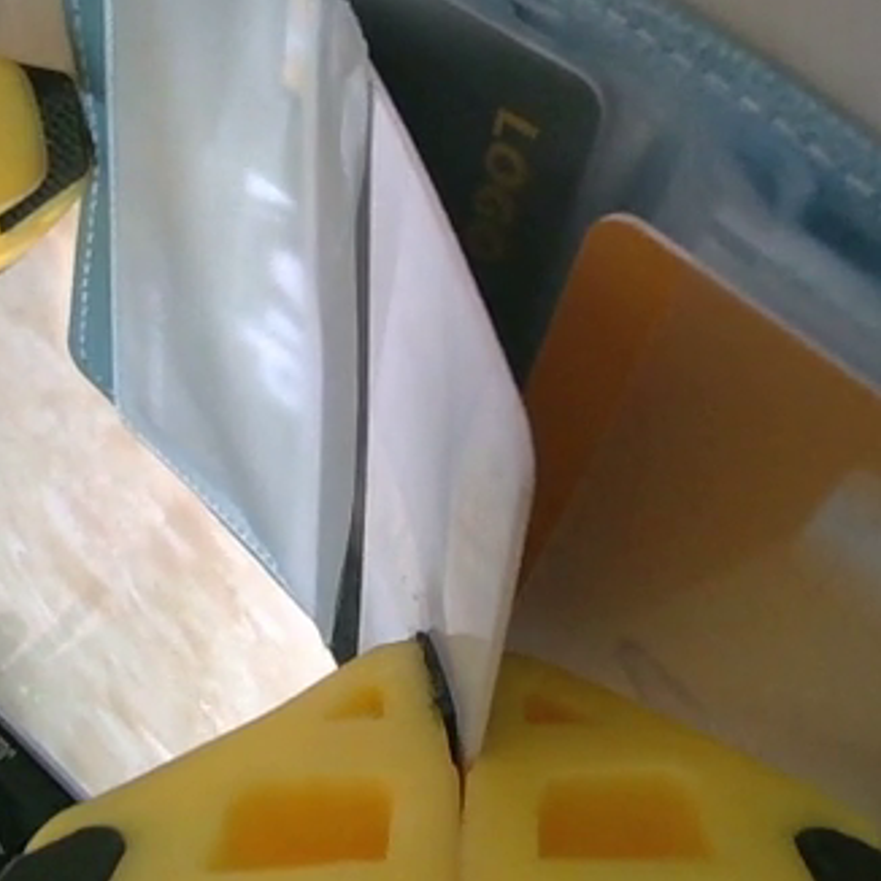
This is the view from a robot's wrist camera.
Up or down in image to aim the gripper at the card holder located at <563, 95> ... up
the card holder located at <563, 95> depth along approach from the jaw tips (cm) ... 1.4
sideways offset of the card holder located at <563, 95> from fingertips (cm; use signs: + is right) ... 0.8
